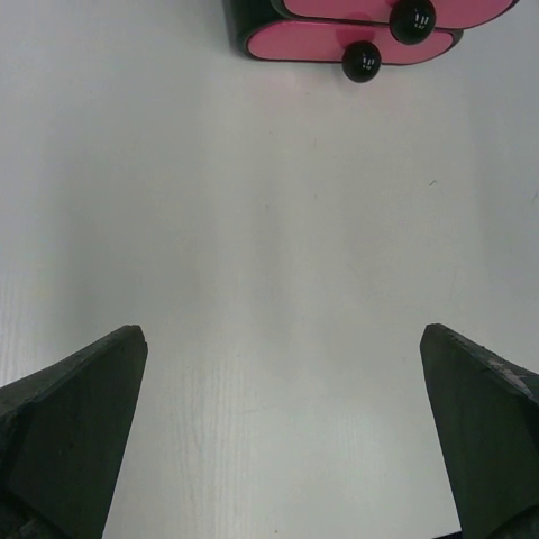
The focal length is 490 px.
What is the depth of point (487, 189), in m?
0.465
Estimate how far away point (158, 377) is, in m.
0.317
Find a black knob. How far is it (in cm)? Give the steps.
Location: (404, 23)
Opposite edges: (389, 22), (435, 22)
Apparent size = 435 - 389 = 46 px
Real size ~ 2.9 cm
Depth = focal length * real size / apparent size = 490 * 2.9 / 46 = 30.9 cm
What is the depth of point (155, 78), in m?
0.333
